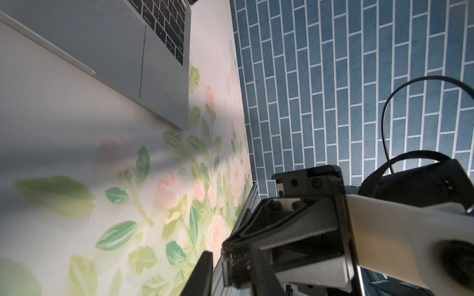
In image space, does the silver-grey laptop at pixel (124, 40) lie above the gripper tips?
Yes
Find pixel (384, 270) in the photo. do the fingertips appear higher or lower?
Higher
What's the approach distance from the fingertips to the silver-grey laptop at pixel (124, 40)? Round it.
About 0.13 meters
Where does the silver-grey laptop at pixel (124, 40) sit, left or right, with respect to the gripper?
Left
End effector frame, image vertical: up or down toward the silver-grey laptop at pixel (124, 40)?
Up
